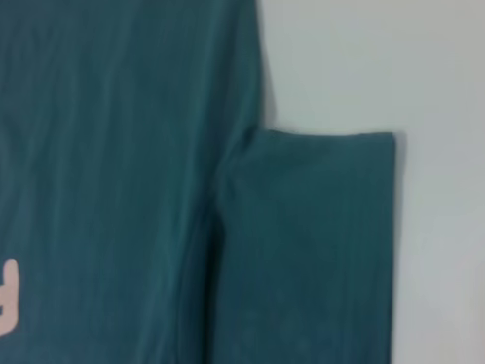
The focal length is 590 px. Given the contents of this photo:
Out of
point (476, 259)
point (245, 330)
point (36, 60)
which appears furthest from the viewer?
point (36, 60)

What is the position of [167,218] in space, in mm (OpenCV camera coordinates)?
(-42, 20, 330)

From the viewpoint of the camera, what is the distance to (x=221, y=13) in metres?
0.370

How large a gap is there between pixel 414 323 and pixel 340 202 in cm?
6.7

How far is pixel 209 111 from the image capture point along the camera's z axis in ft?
1.120

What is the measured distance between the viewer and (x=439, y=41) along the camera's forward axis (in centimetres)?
28.8

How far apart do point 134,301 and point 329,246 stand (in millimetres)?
115

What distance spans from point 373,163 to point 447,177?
3.6 centimetres

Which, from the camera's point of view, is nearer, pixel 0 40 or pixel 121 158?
pixel 121 158

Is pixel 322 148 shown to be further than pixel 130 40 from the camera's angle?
No

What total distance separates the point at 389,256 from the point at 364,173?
4.3cm

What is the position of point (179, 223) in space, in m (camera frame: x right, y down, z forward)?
(-0.033, 0.022, 0.317)

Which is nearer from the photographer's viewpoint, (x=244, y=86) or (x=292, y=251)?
(x=292, y=251)

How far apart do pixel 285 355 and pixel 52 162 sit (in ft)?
0.717

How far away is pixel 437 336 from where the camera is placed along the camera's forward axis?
0.778 feet

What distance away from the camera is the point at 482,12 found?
0.283 m

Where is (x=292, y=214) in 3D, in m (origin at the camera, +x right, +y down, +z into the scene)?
(0.025, 0.016, 0.293)

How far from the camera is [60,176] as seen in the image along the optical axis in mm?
393

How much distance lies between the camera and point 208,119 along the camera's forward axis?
1.111 feet

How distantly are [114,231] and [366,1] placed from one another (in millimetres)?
192

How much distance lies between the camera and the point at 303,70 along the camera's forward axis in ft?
1.065

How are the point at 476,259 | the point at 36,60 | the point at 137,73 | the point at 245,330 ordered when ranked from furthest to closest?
1. the point at 36,60
2. the point at 137,73
3. the point at 245,330
4. the point at 476,259

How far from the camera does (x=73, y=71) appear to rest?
0.427 meters
